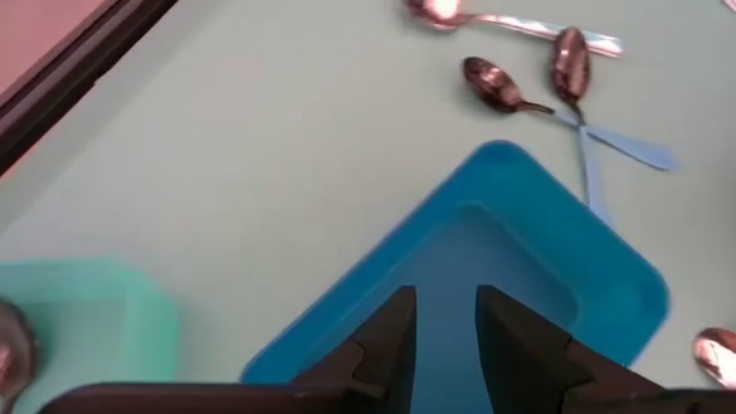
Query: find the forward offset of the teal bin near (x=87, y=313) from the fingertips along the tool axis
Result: About 10.6 cm along the axis.
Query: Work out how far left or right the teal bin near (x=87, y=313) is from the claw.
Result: Maybe 19.5 cm to the left.
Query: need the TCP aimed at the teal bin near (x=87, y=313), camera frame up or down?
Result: Down, as the camera sees it.
